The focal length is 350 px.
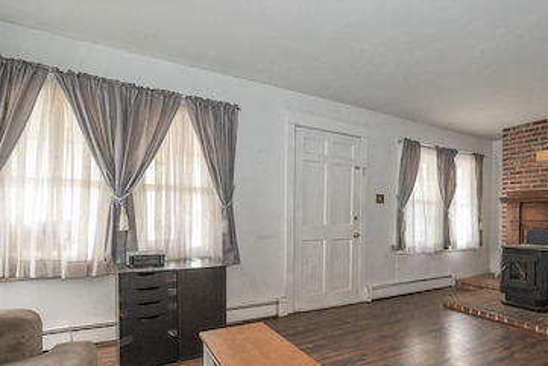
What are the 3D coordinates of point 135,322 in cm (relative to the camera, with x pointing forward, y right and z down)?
(270, -95, 103)

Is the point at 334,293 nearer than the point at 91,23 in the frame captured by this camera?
No

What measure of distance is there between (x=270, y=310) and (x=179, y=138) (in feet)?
6.43

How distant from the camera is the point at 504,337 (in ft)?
8.73

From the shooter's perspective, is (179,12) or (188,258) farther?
(188,258)

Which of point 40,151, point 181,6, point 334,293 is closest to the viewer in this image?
point 181,6

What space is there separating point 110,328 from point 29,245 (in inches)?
35.0

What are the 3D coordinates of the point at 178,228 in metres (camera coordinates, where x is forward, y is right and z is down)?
(3.49, -0.82, 0.46)

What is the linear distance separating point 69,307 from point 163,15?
236cm

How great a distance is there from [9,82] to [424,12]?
3.00 metres

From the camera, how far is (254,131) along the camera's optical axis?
12.9 feet

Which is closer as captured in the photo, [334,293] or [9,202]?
[9,202]

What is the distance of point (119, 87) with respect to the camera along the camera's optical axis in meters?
3.40

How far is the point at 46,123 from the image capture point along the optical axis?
10.6 ft

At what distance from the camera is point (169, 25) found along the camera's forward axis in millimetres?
2977

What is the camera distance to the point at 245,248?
149 inches

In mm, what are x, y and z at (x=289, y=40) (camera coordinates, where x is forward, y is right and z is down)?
(2992, 175, -1094)

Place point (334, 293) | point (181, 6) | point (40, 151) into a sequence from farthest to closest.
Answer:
point (334, 293) > point (40, 151) > point (181, 6)

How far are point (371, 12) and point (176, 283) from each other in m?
2.41

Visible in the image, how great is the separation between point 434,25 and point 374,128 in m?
2.15

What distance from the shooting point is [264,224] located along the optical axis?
390cm

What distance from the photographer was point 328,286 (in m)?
4.11

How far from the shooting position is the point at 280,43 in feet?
10.0
